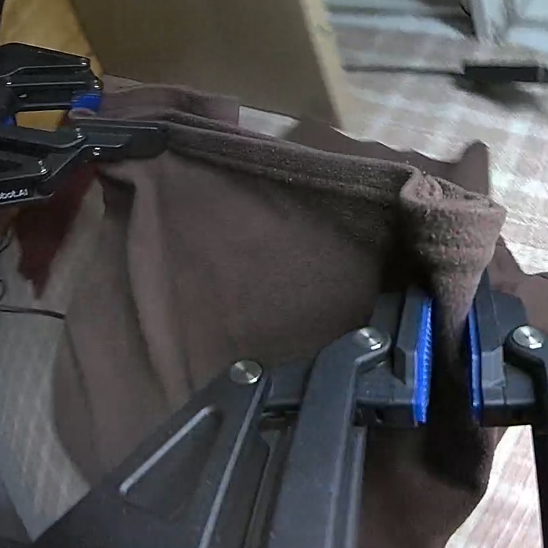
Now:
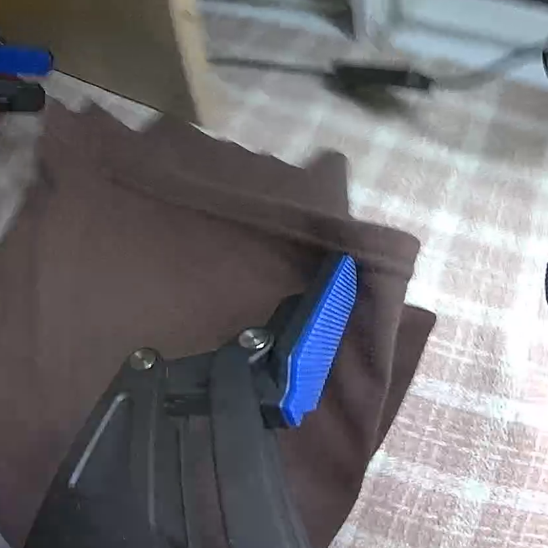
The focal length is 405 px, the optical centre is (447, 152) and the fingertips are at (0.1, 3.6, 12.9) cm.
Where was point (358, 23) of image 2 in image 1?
[479, 25]
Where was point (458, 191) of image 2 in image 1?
out of view
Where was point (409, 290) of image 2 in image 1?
out of view
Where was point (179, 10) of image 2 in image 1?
[314, 26]
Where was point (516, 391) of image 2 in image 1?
out of view
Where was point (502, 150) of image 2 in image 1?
out of view
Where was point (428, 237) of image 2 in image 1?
out of view
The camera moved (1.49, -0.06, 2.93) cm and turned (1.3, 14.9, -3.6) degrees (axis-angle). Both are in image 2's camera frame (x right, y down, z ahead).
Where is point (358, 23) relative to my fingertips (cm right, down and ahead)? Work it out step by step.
Same point in image 1: (479, 25)
Lens distortion: too large to triangulate
Estimated depth ≈ 28.1 cm
Right of the camera ≈ -6.5 cm
Down from the camera ≈ -9.4 cm
Offset = (right, down, depth) - fingertips = (-6.5, -9.4, 28.1) - (0.1, 3.6, 12.9) = (-6.6, -13.0, 15.2) cm
Between the fingers? no
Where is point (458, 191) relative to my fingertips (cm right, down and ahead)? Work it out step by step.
Same point in image 1: out of view, so can't triangulate
Estimated depth ≈ 21.4 cm
Right of the camera = (x - centre x) * depth / focal length = (458 - 447) * 21.4 / 405 = 0.6 cm
Down from the camera = (y - centre y) * depth / focal length = (191 - 152) * 21.4 / 405 = 2.1 cm
Offset = (right, down, depth) - fingertips = (0.6, 2.1, 21.4) - (0.1, 3.6, 12.9) = (0.5, -1.5, 8.5) cm
Between the fingers? no
